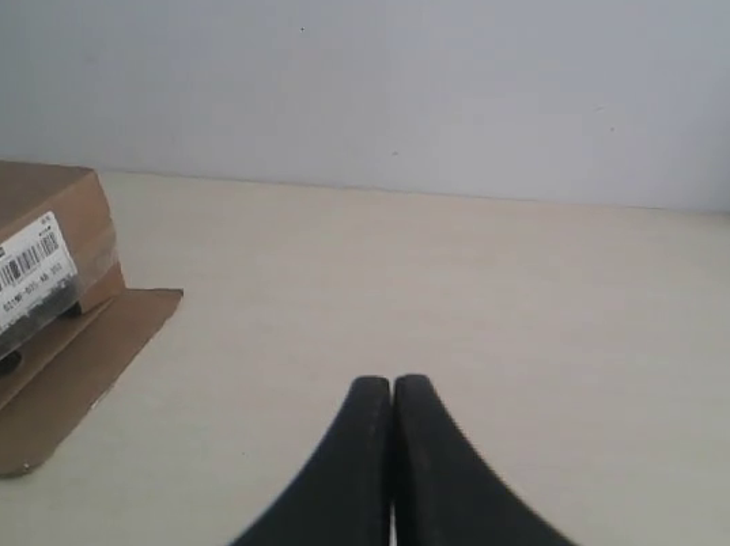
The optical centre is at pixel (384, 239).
> How is the label positioned relative to the gripper's fingertips? Answer with x, y, z in centimetres, where the camera axes are x right, y down, z forward.
(-21.4, -1.4, 27.4)
